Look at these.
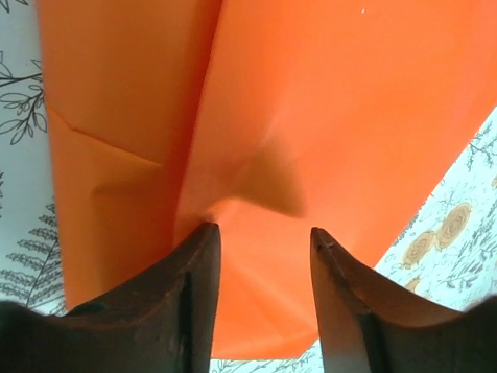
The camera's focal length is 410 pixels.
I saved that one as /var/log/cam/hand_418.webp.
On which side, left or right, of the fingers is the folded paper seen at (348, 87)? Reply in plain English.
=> Should be right.
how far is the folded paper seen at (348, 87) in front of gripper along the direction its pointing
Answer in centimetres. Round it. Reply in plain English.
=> Something like 5 centimetres.
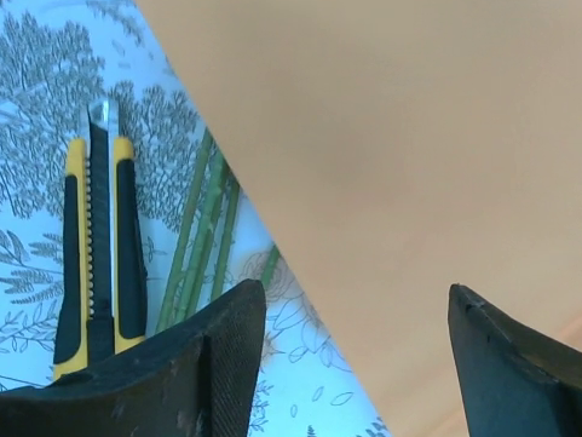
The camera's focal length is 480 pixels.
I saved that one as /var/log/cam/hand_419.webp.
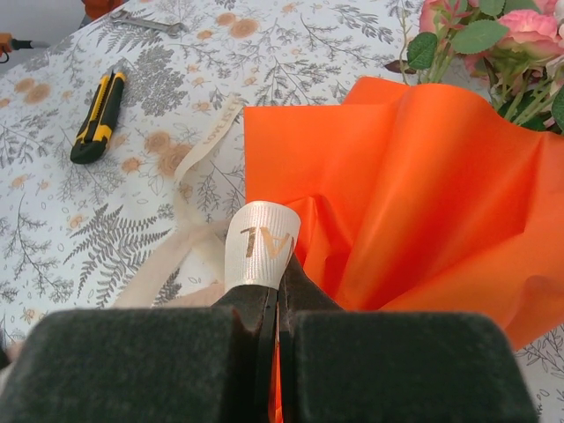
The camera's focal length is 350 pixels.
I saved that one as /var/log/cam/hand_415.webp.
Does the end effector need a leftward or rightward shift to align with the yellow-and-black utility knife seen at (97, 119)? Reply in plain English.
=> The answer is left.
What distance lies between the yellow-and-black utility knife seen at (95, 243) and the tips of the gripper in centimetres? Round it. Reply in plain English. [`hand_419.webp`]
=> 15 centimetres away.
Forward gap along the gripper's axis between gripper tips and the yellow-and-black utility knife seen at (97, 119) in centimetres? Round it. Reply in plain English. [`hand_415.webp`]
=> Roughly 26 centimetres.
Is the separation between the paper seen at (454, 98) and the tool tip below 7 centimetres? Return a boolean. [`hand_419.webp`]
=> false
